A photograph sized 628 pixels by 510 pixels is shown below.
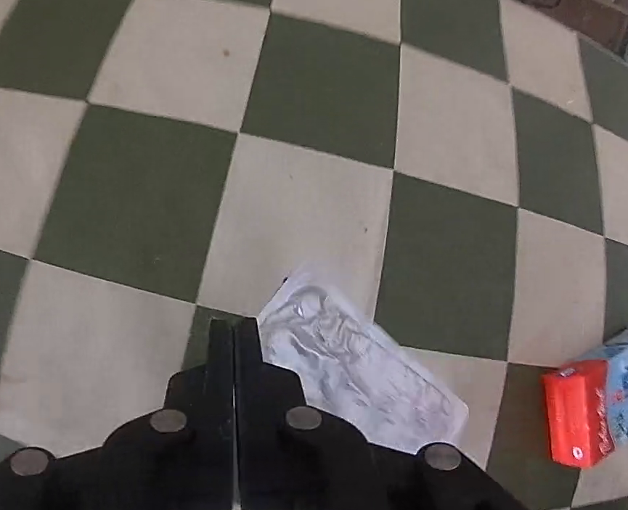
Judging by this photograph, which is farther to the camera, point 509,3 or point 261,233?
point 509,3

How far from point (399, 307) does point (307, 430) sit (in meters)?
0.120

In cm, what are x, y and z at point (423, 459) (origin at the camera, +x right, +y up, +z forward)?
(2.2, -3.8, 7.5)

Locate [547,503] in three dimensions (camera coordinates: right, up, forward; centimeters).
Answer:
(13.5, -13.7, 19.3)

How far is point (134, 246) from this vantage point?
0.172 m

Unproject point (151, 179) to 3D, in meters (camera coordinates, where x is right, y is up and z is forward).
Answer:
(-0.069, 0.032, 0.179)

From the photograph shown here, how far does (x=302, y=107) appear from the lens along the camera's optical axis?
0.665 feet

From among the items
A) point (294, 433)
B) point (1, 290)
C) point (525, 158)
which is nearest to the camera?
point (294, 433)

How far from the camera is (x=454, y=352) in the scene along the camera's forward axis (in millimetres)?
195

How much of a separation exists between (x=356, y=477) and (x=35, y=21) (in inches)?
9.85

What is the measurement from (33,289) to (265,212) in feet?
0.344

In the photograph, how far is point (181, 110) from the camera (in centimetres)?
18.8

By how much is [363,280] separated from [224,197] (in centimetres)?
6.9

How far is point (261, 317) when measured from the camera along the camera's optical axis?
178 mm

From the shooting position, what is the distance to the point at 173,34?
19.6cm

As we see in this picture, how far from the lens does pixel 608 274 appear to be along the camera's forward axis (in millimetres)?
230

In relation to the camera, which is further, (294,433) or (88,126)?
(88,126)

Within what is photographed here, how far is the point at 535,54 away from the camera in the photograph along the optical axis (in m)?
0.254

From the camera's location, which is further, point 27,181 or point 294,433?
point 27,181

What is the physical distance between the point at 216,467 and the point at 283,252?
0.120 metres

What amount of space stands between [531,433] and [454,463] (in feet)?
0.532

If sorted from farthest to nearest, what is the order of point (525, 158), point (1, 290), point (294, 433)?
point (525, 158) > point (1, 290) > point (294, 433)

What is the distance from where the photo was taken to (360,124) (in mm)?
208
